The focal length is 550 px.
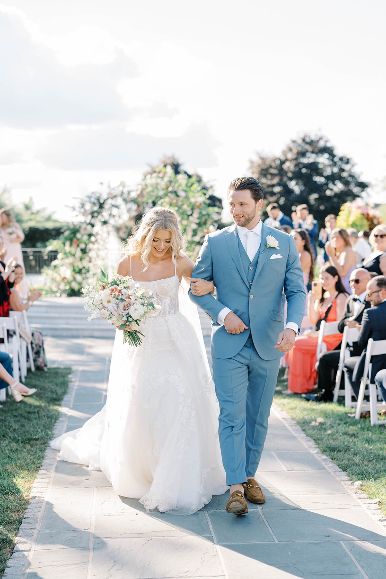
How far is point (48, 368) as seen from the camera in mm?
8312

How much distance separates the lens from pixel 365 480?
414cm

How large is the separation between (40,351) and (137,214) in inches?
381

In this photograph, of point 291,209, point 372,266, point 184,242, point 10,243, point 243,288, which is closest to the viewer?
point 243,288

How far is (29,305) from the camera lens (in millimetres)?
7957

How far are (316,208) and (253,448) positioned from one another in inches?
1351

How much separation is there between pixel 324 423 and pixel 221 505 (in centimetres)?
226

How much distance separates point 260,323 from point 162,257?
3.38 feet

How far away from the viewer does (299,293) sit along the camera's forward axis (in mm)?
3730

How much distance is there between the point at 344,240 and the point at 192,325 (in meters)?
4.89

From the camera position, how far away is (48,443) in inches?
198

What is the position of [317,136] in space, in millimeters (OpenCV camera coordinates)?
(8364, -10293, 37125)

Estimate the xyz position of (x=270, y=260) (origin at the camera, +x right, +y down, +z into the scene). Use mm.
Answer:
(515, -190, 3664)

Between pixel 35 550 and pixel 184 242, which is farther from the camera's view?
pixel 184 242

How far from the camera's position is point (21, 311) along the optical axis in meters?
7.64

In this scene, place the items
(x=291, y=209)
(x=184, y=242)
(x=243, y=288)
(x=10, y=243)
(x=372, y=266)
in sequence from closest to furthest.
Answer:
(x=243, y=288)
(x=184, y=242)
(x=372, y=266)
(x=10, y=243)
(x=291, y=209)

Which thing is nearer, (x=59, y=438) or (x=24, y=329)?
(x=59, y=438)

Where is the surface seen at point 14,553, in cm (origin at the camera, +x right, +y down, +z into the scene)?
(-99, 146, 306)

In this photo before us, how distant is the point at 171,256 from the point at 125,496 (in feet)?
5.85

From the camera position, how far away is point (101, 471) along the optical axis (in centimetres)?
441

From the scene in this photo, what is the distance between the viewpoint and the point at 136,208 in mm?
14750

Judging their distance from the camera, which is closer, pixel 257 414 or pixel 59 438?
pixel 257 414

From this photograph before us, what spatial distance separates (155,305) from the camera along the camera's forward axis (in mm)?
4016
